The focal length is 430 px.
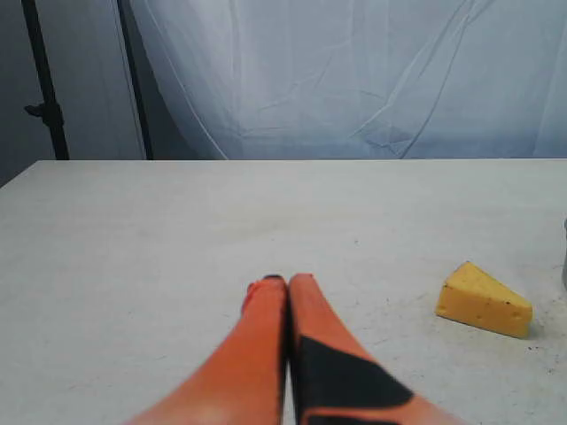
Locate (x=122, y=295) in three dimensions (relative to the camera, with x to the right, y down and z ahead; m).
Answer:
(-0.147, 0.095, 0.406)

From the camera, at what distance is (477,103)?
2.254ft

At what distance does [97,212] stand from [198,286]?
0.669 ft

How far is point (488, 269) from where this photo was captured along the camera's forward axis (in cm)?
43.5

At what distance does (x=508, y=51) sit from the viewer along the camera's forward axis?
65.1 cm

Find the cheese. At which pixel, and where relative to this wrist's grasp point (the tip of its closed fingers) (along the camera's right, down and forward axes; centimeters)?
(483, 299), offset (16.1, 5.5, 23.6)

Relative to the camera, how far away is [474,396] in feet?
1.021

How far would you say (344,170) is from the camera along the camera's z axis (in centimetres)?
63.8

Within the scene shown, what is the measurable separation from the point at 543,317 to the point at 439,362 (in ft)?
0.373

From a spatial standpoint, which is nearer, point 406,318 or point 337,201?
point 406,318

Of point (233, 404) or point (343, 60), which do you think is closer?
point (233, 404)

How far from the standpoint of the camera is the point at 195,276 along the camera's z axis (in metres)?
0.427

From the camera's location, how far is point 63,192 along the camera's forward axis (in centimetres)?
58.7

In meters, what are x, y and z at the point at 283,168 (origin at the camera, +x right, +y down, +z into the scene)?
(0.003, -0.035, 0.646)

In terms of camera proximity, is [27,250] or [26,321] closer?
[26,321]

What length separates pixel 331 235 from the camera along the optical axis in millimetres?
489

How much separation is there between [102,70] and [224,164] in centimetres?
32.0

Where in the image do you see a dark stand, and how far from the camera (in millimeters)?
(43, 83), 709 millimeters

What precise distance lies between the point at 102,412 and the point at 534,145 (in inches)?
28.01
